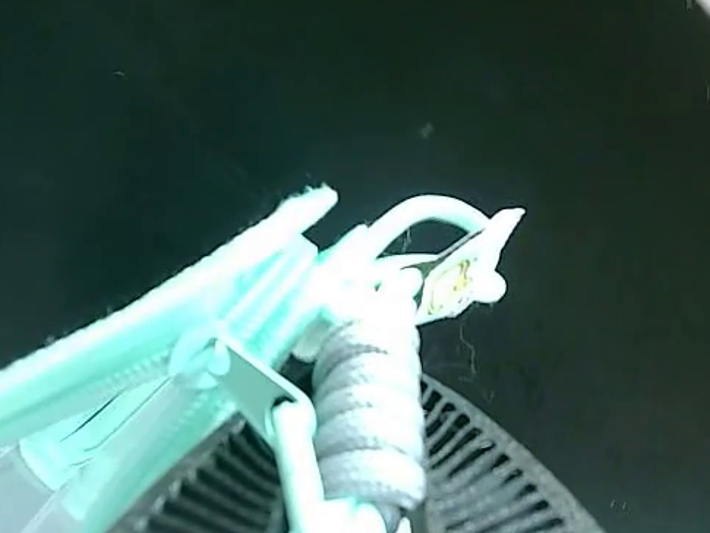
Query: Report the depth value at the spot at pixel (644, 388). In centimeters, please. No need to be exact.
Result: About 35 cm
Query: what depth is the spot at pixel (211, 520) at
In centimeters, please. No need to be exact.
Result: About 9 cm
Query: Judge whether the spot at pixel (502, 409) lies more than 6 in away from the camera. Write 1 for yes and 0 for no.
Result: 1
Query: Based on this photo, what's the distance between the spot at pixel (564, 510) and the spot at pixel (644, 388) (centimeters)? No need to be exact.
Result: About 29 cm
